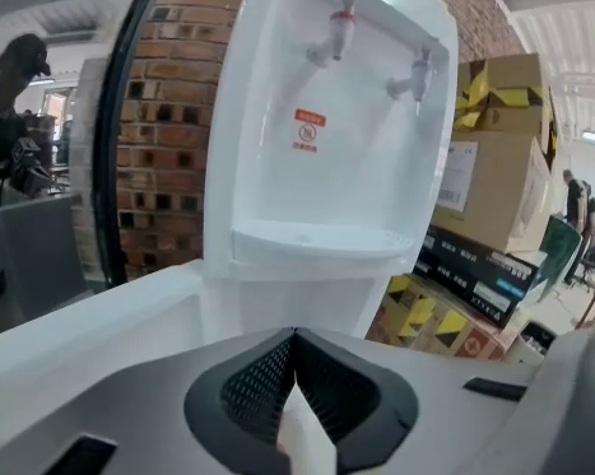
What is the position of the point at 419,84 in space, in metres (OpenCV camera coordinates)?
(0.139, -0.172, 0.157)

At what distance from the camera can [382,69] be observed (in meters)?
0.18

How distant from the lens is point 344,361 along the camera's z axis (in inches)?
2.76

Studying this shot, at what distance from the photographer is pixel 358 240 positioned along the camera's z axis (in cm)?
20.5

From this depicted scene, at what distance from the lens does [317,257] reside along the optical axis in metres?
0.18

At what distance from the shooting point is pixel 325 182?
0.696ft

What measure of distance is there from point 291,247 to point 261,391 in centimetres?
11.1

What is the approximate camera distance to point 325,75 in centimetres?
16.7

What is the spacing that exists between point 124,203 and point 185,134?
261mm

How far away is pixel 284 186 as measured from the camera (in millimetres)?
199

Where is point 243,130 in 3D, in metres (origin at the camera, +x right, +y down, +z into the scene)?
(-0.046, -0.091, 0.146)

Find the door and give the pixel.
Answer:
(84, 325)

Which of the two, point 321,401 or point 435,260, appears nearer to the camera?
point 321,401

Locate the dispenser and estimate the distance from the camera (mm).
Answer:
[325, 96], 176 mm

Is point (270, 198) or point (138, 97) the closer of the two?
point (270, 198)

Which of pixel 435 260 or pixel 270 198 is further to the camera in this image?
pixel 435 260

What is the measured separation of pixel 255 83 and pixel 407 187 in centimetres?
23.0

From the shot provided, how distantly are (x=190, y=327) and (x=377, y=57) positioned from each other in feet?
1.29

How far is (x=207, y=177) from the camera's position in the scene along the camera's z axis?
152 millimetres
